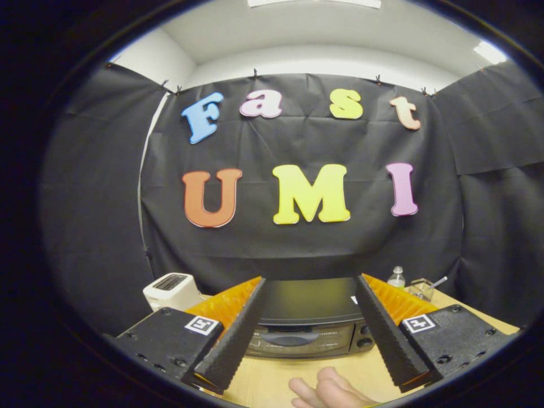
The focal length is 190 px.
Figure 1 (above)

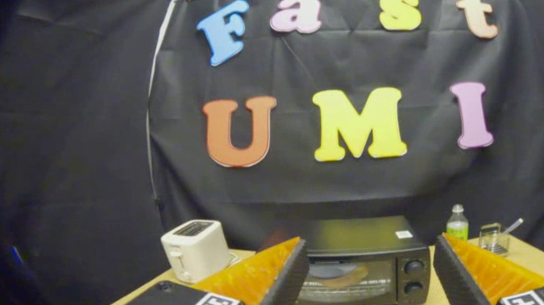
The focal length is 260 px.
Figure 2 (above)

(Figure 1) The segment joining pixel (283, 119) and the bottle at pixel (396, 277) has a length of 0.976 metres.
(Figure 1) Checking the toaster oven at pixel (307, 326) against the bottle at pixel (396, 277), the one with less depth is the toaster oven.
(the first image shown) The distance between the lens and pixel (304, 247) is 0.784 metres.
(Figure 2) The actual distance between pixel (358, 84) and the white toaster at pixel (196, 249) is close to 0.881 metres.
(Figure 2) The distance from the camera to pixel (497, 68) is 0.728 metres.
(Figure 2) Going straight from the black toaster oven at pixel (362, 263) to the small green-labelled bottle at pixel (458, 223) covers 0.322 metres.
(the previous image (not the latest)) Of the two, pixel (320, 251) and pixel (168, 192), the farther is pixel (168, 192).
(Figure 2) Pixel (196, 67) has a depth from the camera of 1.199 metres.
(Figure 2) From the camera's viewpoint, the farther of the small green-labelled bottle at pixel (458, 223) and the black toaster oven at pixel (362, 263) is the small green-labelled bottle.
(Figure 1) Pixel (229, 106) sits 0.967 metres from the camera.
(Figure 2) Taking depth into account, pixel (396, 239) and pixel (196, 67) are 1.171 metres apart.
